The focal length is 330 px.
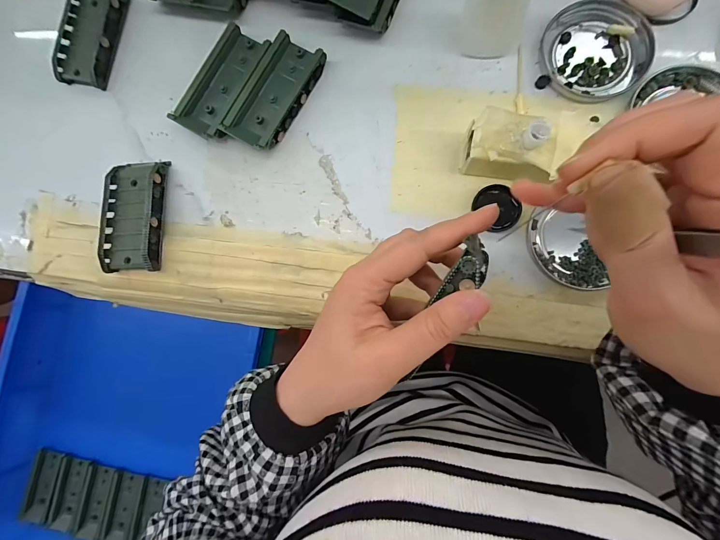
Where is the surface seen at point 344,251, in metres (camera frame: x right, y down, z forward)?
(-0.012, -0.015, 0.264)

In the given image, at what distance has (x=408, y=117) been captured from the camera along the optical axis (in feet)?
0.879

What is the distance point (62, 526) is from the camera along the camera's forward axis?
1.600 feet

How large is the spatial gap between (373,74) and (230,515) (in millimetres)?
363

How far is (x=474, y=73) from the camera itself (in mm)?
267

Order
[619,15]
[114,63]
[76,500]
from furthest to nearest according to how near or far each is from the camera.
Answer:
[76,500], [114,63], [619,15]

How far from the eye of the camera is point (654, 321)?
126 mm

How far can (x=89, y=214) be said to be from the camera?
0.298 m

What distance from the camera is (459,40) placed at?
26.1cm

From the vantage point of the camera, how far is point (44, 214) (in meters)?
0.293

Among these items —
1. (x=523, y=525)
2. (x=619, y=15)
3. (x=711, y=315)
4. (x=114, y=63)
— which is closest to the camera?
(x=711, y=315)

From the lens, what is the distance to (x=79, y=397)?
536 mm

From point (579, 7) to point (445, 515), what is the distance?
36.3 centimetres

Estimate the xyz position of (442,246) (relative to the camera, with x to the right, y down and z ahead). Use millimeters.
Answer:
(43, -12, 171)

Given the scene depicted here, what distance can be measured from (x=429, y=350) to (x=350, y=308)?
4.6 cm

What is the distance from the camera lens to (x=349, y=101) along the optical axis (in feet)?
0.901

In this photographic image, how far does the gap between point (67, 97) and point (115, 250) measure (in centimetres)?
37.4

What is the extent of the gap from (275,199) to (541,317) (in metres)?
0.229

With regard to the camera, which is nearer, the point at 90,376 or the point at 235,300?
the point at 235,300

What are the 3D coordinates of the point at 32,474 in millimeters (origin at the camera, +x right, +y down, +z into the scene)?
(-502, 313, 498)

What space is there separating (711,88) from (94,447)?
0.854 meters

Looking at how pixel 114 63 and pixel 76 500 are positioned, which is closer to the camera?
pixel 114 63

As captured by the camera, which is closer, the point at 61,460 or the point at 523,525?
the point at 523,525
